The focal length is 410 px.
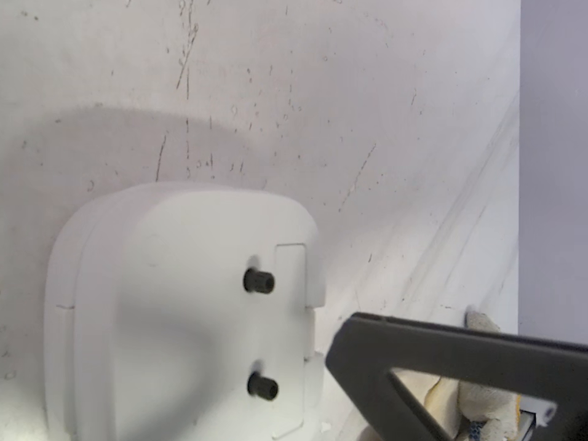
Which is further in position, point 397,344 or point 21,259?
point 397,344

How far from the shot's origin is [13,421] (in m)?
0.097

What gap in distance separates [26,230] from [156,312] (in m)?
0.047

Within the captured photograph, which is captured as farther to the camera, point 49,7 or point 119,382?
point 49,7

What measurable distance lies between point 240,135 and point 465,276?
0.302 m

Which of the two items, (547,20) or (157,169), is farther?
(547,20)

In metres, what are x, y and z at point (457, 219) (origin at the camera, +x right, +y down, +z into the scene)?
(0.125, 0.001, 0.395)

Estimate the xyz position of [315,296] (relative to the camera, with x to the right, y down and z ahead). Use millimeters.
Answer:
(6, 24, 147)

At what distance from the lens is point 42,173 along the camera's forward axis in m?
0.105

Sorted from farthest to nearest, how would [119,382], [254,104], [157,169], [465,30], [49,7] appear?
[465,30], [254,104], [157,169], [49,7], [119,382]

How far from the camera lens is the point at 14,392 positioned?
0.097 m

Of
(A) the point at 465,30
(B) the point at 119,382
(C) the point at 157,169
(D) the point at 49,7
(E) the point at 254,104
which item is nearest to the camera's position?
(B) the point at 119,382

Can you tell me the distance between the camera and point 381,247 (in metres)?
0.284

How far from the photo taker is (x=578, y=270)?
593 millimetres

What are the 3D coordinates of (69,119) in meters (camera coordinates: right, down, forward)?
(-0.066, -0.029, 0.113)

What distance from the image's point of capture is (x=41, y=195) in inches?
4.14

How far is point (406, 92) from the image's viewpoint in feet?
1.014

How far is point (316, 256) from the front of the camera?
14.7cm

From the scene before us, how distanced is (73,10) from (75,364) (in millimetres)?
96

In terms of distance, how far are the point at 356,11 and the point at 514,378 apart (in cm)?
20.1

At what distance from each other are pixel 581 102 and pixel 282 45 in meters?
0.488

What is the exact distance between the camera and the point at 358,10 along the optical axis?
25.6cm

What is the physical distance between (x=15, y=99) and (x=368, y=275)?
215 mm
